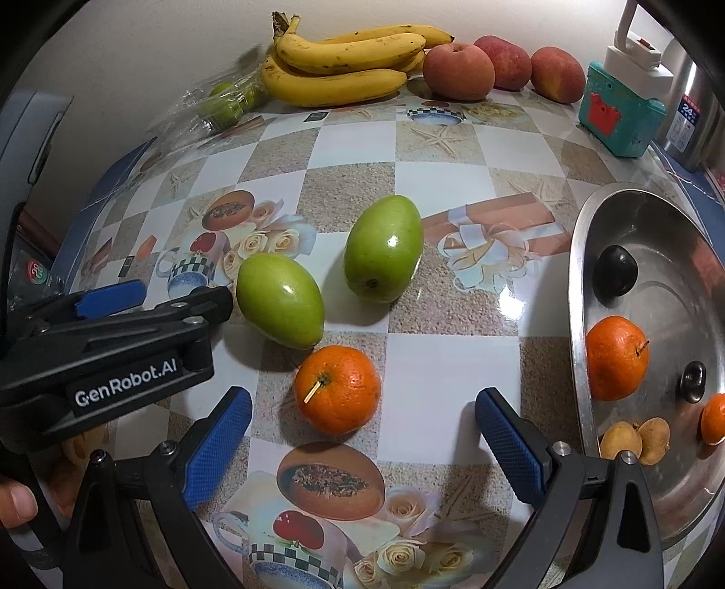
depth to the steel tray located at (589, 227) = 101 millimeters
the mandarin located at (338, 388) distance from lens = 100 millimeters
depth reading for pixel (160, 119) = 260 millimeters
